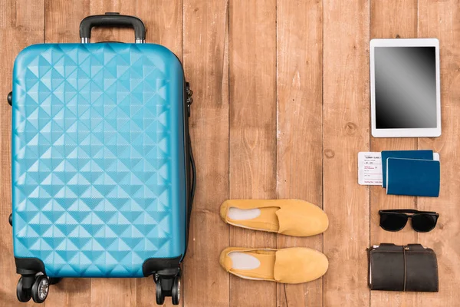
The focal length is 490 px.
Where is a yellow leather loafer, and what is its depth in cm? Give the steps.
Location: (275, 216)
Edge pixels: (220, 210), (328, 221)
Apparent size = sqrt((328 - 220)^2 + (221 - 210)^2) = 109 px
Real size ≈ 26.1 cm
Depth = focal length * real size / apparent size = 490 * 26.1 / 109 = 117.3 cm
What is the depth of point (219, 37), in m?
1.201
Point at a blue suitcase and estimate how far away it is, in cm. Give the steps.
Location: (100, 163)
Edge pixels: (98, 275), (103, 15)
Apparent size = sqrt((103 - 98)^2 + (275 - 15)^2) = 260 px
Real size ≈ 55.2 cm
Depth = focal length * real size / apparent size = 490 * 55.2 / 260 = 104.0 cm
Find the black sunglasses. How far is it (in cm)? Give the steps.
Location: (402, 217)
Edge pixels: (380, 219), (437, 220)
Apparent size = sqrt((437 - 380)^2 + (220 - 219)^2) = 57 px
Real size ≈ 13.7 cm
Depth = focal length * real size / apparent size = 490 * 13.7 / 57 = 117.8 cm
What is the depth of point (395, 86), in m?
1.179
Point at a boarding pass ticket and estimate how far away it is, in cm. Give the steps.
Location: (373, 168)
Edge pixels: (358, 171), (438, 153)
Apparent size = sqrt((438 - 358)^2 + (171 - 153)^2) = 82 px
Real size ≈ 20.0 cm
Depth = focal length * real size / apparent size = 490 * 20.0 / 82 = 119.5 cm
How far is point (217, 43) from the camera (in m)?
1.201
